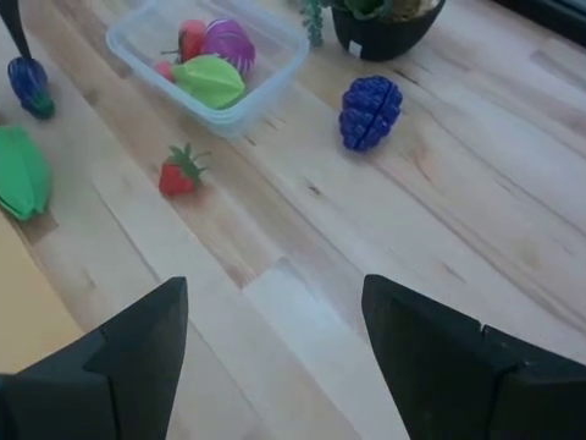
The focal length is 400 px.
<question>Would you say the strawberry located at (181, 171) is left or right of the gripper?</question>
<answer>Left.</answer>
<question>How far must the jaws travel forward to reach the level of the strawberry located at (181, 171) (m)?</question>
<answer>That'd be 0.222 m.</answer>
